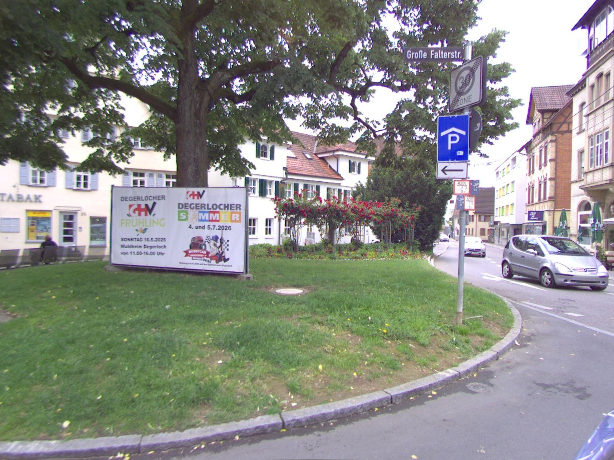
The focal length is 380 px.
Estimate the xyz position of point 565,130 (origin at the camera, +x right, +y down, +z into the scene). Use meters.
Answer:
(22.60, -8.38, 32.83)

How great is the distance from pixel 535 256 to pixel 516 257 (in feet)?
3.93

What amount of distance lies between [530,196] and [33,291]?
46.3m

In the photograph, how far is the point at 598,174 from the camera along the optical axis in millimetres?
21288

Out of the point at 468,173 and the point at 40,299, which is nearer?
the point at 468,173

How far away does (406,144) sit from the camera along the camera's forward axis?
12.1 m

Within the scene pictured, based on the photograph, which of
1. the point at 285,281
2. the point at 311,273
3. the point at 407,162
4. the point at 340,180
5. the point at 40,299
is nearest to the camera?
the point at 40,299

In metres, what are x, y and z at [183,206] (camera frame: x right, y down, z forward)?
(-2.74, -0.50, 8.52)

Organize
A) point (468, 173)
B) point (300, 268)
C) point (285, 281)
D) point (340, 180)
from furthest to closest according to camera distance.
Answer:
point (340, 180) > point (300, 268) > point (285, 281) > point (468, 173)

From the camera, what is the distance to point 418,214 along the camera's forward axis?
2315 centimetres

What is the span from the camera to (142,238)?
8851 millimetres

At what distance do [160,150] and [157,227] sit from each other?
5997 mm

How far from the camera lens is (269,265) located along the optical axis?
1017 cm

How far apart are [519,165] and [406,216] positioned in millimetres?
35614

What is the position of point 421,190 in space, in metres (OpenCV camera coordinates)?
(6.99, -2.34, 23.19)

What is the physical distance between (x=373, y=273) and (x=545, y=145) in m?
34.8

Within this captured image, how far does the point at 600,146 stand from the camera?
21395 mm

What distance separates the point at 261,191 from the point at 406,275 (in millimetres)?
18021

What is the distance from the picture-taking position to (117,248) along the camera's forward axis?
8.99 meters

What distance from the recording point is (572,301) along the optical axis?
27.2ft

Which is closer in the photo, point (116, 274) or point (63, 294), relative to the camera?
point (63, 294)

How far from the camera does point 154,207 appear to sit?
343 inches

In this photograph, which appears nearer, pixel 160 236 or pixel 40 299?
pixel 40 299
